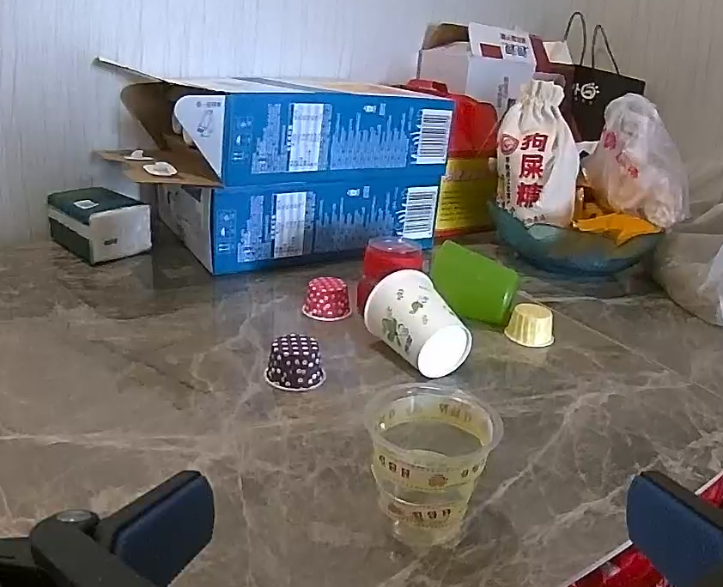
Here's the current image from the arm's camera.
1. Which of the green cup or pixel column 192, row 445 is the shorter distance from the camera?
Pixel column 192, row 445
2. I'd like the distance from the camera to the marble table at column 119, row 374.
488 millimetres
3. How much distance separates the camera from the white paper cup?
507 millimetres
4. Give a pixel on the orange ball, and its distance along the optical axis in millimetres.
I'd need a view that shows the orange ball, and this one doesn't.
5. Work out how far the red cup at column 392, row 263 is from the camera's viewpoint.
592 millimetres
